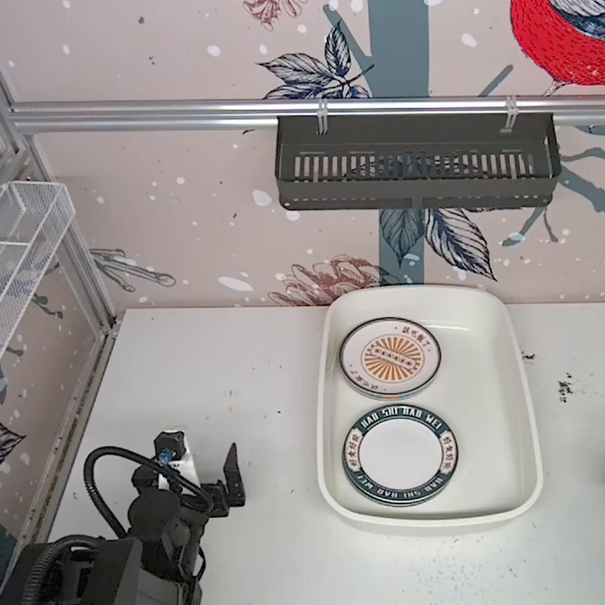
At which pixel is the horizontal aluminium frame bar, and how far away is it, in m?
(409, 112), 0.927 m
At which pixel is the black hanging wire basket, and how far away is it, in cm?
(322, 162), 95.6 cm
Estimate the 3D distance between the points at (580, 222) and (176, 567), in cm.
87.1
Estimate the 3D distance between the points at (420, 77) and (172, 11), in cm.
35.5
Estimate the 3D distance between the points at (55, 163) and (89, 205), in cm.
8.2
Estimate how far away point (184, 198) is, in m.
1.09
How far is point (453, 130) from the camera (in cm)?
94.8
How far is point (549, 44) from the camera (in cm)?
90.6
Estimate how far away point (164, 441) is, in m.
0.78
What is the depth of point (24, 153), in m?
0.97
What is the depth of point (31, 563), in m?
0.51
